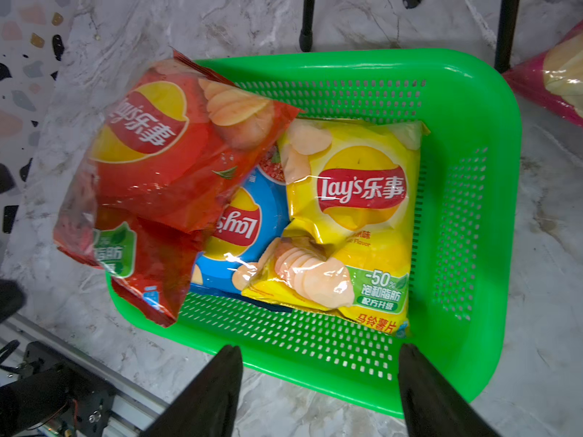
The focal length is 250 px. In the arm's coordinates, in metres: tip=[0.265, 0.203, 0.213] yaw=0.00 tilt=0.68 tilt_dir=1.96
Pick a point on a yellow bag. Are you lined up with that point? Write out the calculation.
Yellow bag: at (336, 266)
Where the gripper would land if it went straight down: (362, 303)
Gap right in the picture ~ -0.019 m
Gap up in the picture ~ 0.030 m
Picture right, in the arm's axes = (cos(yaw), sin(yaw)) = (cos(0.00), sin(0.00)) = (1.000, 0.000)
Picture up, in the arm's axes = (-sin(yaw), cos(yaw)) = (0.000, 1.000)
Move = gap right * picture right + gap up * picture up = -0.019 * (1.000, 0.000) + 0.030 * (0.000, 1.000) = (-0.019, 0.030) m
New position = tip + move = (0.265, 0.203) + (-0.019, 0.030) = (0.246, 0.233) m
Distance to move = sqrt((-0.019)**2 + 0.030**2) = 0.036 m
Lined up (within 0.02 m)? 0.036 >= 0.02, so no
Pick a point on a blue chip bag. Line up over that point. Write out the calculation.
Blue chip bag: at (253, 222)
Where the gripper would land if it went straight down: (362, 303)
Gap right in the picture ~ -0.111 m
Gap up in the picture ~ 0.070 m
Picture right, in the arm's axes = (cos(yaw), sin(yaw)) = (cos(0.00), sin(0.00)) = (1.000, 0.000)
Picture up, in the arm's axes = (-sin(yaw), cos(yaw)) = (0.000, 1.000)
Move = gap right * picture right + gap up * picture up = -0.111 * (1.000, 0.000) + 0.070 * (0.000, 1.000) = (-0.111, 0.070) m
New position = tip + move = (0.265, 0.203) + (-0.111, 0.070) = (0.154, 0.273) m
Distance to move = sqrt((-0.111)**2 + 0.070**2) = 0.131 m
Already lined up (within 0.02 m)? 0.131 >= 0.02, so no
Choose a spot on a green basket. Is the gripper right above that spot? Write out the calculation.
Green basket: at (438, 87)
Where the gripper would land if it went straight down: (362, 303)
Gap right in the picture ~ 0.069 m
Gap up in the picture ~ 0.173 m
Picture right, in the arm's axes = (cos(yaw), sin(yaw)) = (cos(0.00), sin(0.00)) = (1.000, 0.000)
Picture up, in the arm's axes = (-sin(yaw), cos(yaw)) = (0.000, 1.000)
Move = gap right * picture right + gap up * picture up = 0.069 * (1.000, 0.000) + 0.173 * (0.000, 1.000) = (0.069, 0.173) m
New position = tip + move = (0.265, 0.203) + (0.069, 0.173) = (0.334, 0.376) m
Distance to move = sqrt(0.069**2 + 0.173**2) = 0.186 m
Lined up (within 0.02 m)? 0.186 >= 0.02, so no
